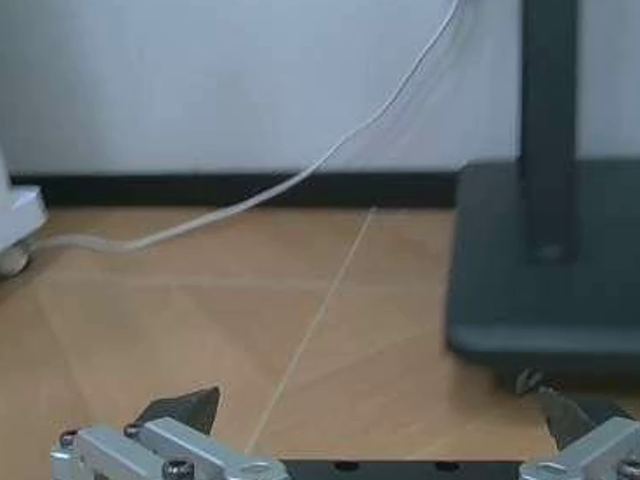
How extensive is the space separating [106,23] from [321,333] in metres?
0.58

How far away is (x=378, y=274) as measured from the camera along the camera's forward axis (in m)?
0.79

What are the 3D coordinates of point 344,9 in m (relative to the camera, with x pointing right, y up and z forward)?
(0.032, 0.298, 0.878)

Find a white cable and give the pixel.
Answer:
(323, 163)

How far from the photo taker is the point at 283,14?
902mm

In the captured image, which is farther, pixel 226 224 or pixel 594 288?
pixel 226 224

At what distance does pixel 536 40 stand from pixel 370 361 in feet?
1.02

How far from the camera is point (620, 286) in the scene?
528 millimetres

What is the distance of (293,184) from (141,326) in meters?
0.34

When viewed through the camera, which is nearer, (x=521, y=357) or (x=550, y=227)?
(x=521, y=357)

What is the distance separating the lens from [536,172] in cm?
56.7

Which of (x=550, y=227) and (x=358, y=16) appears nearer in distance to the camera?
(x=550, y=227)

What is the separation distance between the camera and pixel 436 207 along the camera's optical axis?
946 millimetres

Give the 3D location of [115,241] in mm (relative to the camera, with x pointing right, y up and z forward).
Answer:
(-279, -3, 944)

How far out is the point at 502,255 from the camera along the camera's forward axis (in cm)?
59.7

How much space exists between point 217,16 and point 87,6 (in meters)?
0.20

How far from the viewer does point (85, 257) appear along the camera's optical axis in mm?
916

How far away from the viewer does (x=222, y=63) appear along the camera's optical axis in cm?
95.2
